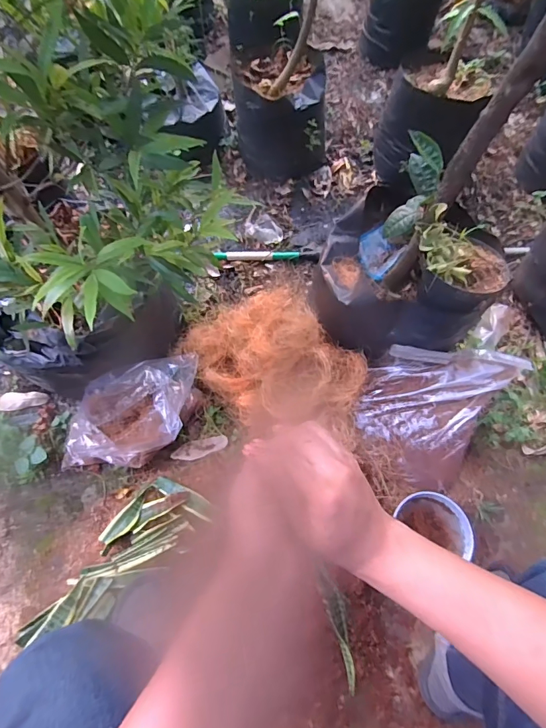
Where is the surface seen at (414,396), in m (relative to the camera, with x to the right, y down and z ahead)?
(0.271, 0.062, 0.788)

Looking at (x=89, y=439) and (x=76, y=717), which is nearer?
(x=76, y=717)

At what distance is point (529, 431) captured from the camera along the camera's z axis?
2.940 feet

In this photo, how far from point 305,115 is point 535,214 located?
0.707m

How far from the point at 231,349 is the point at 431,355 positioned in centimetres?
40.7

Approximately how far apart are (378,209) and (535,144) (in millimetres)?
684

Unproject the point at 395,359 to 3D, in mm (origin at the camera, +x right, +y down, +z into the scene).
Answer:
(228, -9, 768)

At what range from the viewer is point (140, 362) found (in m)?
0.863

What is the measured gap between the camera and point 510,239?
44.75 inches

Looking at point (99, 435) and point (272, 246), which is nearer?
point (99, 435)

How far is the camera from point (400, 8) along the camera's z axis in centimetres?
132.0

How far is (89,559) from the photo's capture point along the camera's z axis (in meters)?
0.786

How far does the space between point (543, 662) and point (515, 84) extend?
57.2 centimetres

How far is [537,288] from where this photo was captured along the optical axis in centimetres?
94.7

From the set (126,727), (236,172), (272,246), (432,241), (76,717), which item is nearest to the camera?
(126,727)

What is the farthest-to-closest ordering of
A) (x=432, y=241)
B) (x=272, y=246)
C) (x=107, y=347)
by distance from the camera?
(x=272, y=246), (x=107, y=347), (x=432, y=241)

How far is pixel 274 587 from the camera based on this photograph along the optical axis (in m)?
0.763

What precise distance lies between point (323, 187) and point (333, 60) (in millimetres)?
627

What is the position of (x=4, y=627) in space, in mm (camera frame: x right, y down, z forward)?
(-482, 474, 740)

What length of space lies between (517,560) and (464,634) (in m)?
0.602

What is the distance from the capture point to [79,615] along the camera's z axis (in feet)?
2.413

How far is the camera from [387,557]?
341 millimetres

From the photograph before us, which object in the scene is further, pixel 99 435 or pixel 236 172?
pixel 236 172
